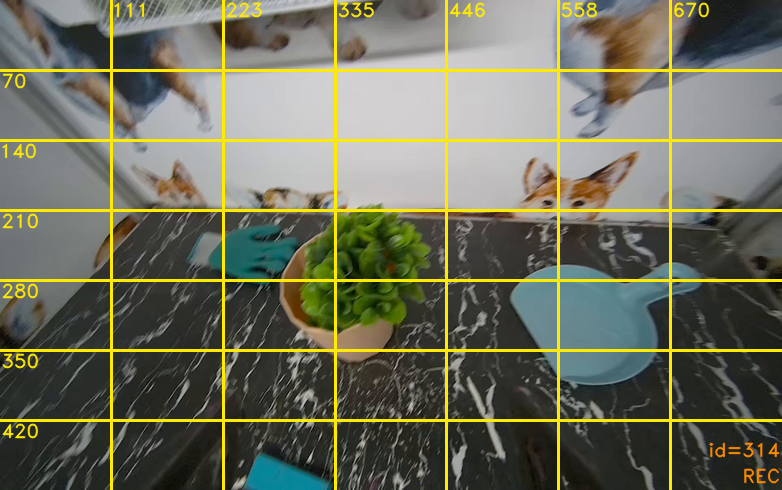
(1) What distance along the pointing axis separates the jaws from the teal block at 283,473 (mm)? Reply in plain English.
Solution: 101 mm from the fingertips.
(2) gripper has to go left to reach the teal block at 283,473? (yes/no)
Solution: yes
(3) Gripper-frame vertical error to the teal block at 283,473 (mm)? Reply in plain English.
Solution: The teal block at 283,473 is 249 mm down.
